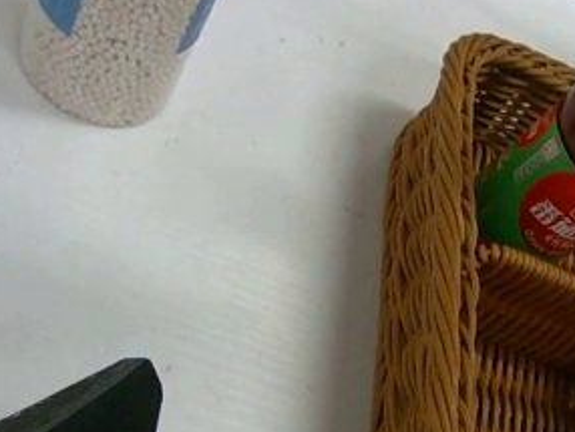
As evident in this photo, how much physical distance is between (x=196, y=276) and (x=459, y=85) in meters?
0.132

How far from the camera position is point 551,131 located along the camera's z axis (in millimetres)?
291

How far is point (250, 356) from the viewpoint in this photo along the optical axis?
290 millimetres

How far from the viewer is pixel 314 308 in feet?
1.025

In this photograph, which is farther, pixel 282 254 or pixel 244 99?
pixel 244 99

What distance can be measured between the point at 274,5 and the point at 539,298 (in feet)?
0.647

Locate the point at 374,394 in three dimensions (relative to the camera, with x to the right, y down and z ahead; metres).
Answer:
(0.034, 0.069, 0.296)

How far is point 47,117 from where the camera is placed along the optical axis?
0.310 meters

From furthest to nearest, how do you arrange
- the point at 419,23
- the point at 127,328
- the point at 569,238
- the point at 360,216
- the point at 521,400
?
1. the point at 419,23
2. the point at 360,216
3. the point at 521,400
4. the point at 569,238
5. the point at 127,328

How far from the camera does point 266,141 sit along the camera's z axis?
0.349m

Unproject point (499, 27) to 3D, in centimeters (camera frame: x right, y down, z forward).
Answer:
(13.0, -11.5, 47.7)

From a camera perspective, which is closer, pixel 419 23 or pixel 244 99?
pixel 244 99

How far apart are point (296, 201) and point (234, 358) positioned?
81 mm

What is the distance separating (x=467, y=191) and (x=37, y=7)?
165mm

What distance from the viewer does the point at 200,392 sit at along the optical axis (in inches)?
10.80

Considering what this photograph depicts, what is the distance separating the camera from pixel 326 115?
372mm

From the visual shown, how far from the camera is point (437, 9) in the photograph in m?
0.457

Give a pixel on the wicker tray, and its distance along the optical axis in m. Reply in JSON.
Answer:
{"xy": [407, 398], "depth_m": 0.274}
